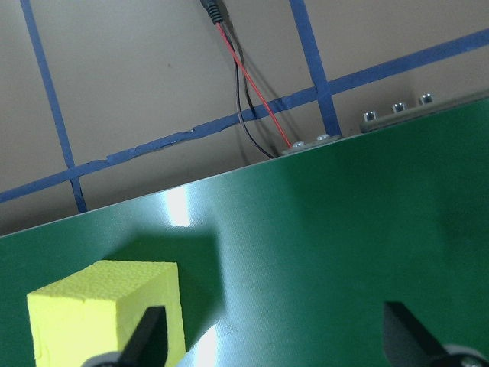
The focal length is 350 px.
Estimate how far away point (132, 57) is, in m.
0.30
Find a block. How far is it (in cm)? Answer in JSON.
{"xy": [108, 313], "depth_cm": 17.5}
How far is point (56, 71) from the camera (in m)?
0.33
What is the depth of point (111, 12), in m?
0.30
